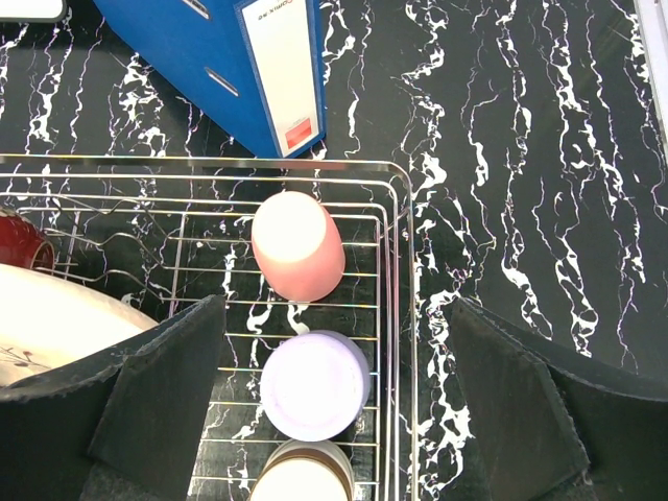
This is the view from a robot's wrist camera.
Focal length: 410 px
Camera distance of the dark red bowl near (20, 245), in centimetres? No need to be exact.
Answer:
33 centimetres
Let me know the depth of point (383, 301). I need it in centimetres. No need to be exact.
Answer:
41 centimetres
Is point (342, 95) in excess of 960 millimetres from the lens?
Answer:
no
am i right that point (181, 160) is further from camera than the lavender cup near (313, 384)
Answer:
yes
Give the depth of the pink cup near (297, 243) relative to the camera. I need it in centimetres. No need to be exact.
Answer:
28 centimetres
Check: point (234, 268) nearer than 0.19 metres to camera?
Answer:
no
